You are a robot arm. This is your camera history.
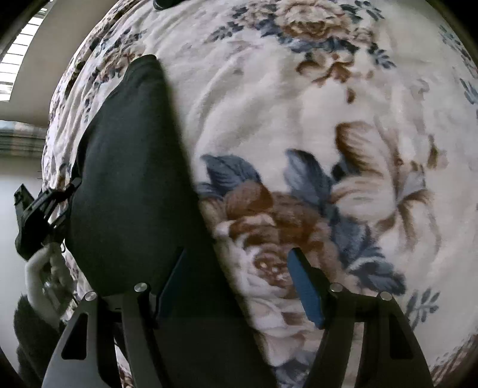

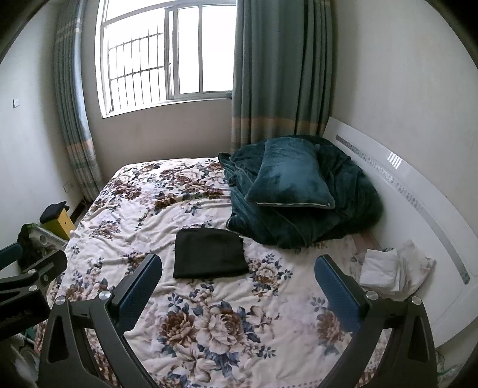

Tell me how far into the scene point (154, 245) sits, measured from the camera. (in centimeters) roughly 83.9cm
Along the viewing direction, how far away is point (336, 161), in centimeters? roughly 106.2cm
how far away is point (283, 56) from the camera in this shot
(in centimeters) roughly 115.7cm
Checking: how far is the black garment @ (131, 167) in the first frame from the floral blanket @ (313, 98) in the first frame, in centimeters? roughly 18.9cm
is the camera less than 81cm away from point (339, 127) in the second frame no
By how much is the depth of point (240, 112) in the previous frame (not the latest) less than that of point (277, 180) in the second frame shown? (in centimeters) 72.4cm
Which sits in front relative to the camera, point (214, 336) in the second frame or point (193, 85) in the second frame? point (214, 336) in the second frame
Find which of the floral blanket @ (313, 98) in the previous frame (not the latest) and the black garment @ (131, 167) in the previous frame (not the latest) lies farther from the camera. the black garment
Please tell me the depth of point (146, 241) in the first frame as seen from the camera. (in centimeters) roughly 15.6cm
